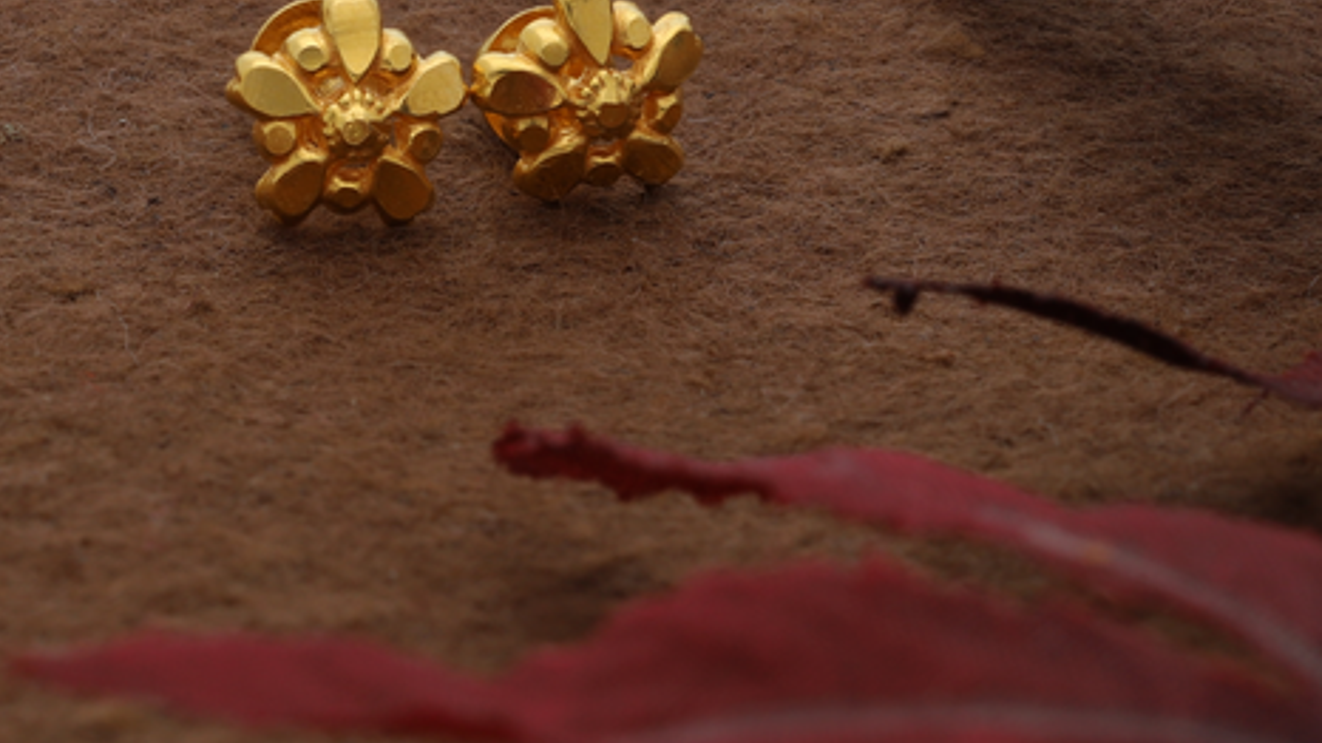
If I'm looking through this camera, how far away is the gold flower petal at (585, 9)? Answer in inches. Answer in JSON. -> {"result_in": 5.0}
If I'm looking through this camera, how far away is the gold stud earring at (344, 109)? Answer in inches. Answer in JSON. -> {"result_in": 5.0}
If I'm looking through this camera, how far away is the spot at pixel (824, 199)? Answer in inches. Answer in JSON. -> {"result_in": 5.1}
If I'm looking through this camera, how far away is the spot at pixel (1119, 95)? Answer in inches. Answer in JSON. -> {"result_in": 5.3}
